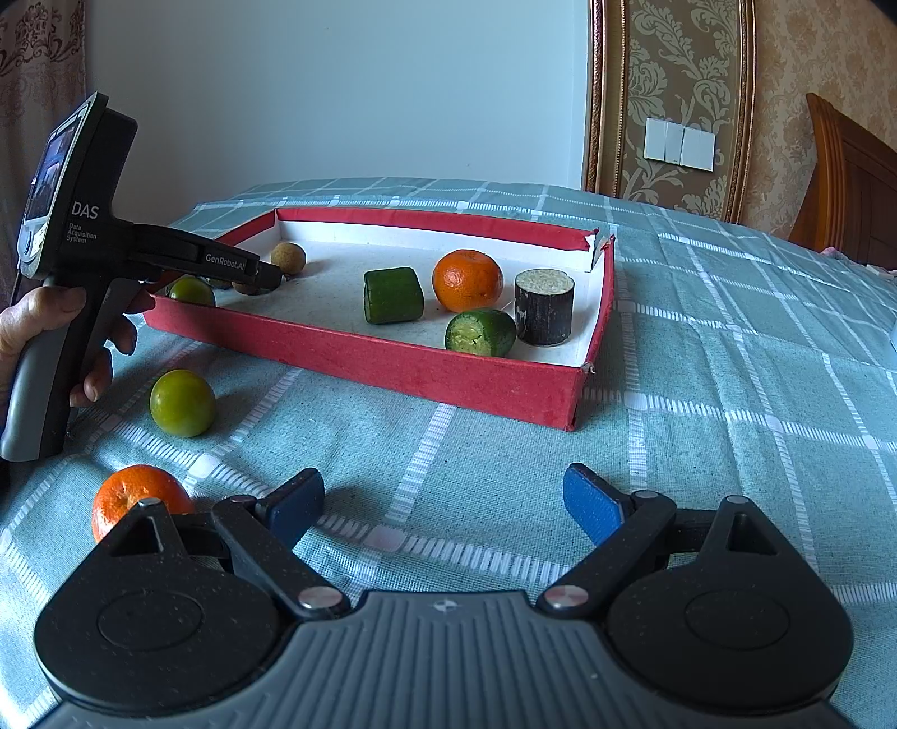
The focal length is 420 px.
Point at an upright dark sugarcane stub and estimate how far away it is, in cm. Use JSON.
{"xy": [544, 305], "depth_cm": 22.0}
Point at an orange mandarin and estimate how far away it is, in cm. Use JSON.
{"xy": [468, 280], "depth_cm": 24.4}
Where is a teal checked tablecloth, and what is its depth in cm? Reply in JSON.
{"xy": [729, 364], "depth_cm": 22.3}
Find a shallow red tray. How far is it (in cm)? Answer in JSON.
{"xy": [393, 364], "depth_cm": 19.2}
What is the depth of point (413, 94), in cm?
73.3
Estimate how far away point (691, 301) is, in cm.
29.3
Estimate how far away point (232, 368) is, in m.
0.227
